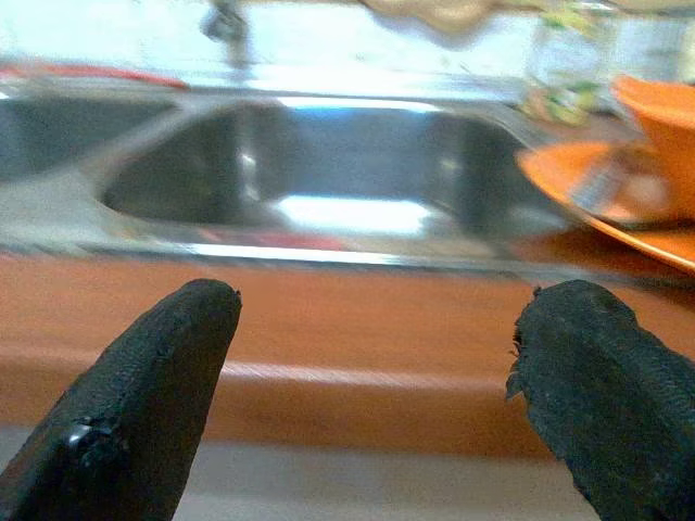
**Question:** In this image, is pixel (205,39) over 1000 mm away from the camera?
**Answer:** no

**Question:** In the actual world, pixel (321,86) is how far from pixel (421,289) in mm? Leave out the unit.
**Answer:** 485

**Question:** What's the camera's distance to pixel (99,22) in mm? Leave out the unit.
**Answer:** 608

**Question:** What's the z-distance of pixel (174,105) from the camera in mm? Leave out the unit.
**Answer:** 529

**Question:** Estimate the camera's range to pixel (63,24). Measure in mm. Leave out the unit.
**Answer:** 612

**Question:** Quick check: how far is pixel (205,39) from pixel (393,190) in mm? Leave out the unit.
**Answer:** 337

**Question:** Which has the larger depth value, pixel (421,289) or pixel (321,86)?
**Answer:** pixel (321,86)

